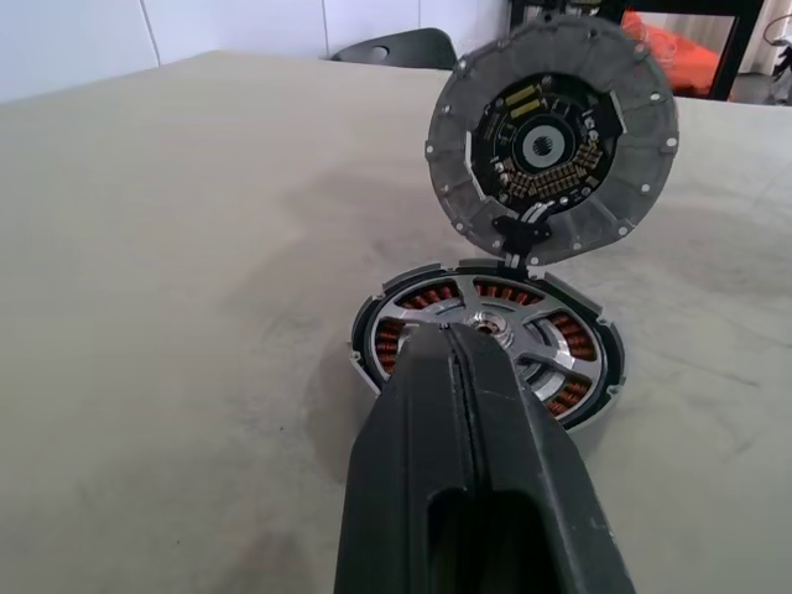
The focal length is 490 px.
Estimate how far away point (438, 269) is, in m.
0.201
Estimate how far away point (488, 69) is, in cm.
18.4
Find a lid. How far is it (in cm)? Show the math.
Position in the image: (553, 141)
Edge pixels: (500, 41), (608, 243)
Span in the image = √((608 - 500)² + (243 - 41)²) = 229 px
Physical span ≈ 8.7 cm
Depth = focal length · physical span / span in the image = 490 · 8.7 / 229 = 18.6 cm
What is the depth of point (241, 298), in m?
0.237
